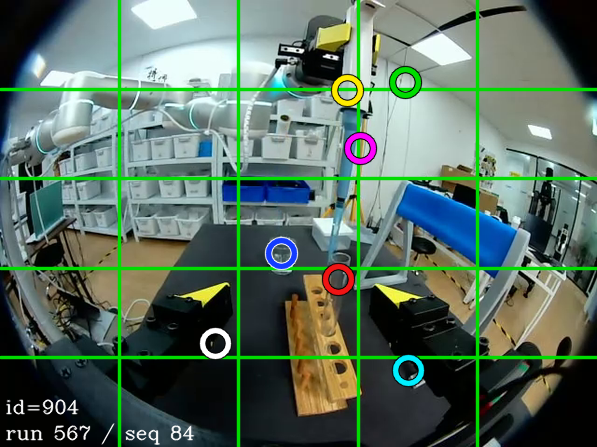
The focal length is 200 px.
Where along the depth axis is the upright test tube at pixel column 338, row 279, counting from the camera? 20.1 cm
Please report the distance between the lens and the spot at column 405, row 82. 212.0 cm
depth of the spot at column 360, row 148 197.9 cm
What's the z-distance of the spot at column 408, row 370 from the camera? 22.4 cm
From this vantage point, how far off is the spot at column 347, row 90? 13.5 cm
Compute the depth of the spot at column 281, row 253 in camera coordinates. 46.3 cm
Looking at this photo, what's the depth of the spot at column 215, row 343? 26.9 cm
